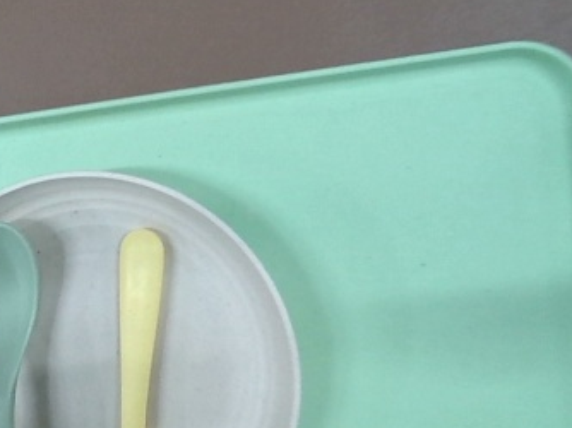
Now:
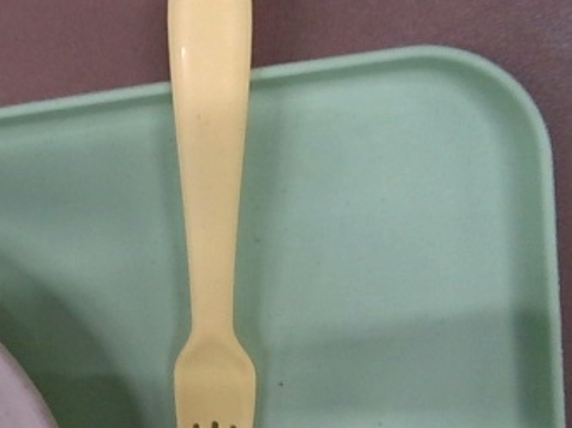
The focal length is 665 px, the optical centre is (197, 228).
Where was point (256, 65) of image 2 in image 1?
[407, 58]
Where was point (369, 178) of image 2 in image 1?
[483, 129]
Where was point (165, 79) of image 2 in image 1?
[347, 68]
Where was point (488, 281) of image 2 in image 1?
[564, 194]
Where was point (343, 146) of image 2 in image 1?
[466, 108]
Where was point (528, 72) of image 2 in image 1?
out of view
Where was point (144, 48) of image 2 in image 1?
[334, 49]
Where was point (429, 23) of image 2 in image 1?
[519, 30]
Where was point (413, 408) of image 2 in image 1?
[516, 283]
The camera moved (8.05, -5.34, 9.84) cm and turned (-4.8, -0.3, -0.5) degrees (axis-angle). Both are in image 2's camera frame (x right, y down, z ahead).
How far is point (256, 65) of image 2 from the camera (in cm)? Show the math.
Same point in image 1: (407, 58)
Lens distortion: small
With the camera's turn undone = (407, 58) rotated by (4.8, 0.3, 0.5) degrees = (418, -1)
Shift in x = 418 - 256 = 162 px
Pixels from centre = 418 - 197 = 221 px
Depth = (focal length · move right - pixels from centre · move ahead) / shift = (665 · 8.05 - 221 · 9.84) / 162 = (5353.25 - 2174.64) / 162 = 3178.61 / 162 = 19.6 cm
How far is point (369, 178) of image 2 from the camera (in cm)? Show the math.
Same point in image 1: (483, 129)
Lens distortion: small
With the camera's turn undone = (483, 129) rotated by (4.8, 0.3, 0.5) degrees = (493, 73)
Shift in x = 493 - 369 = 124 px
Pixels from centre = 493 - 197 = 296 px
Depth = (focal length · move right - pixels from centre · move ahead) / shift = (665 · 8.05 - 296 · 9.84) / 124 = (5353.25 - 2912.64) / 124 = 2440.61 / 124 = 19.7 cm
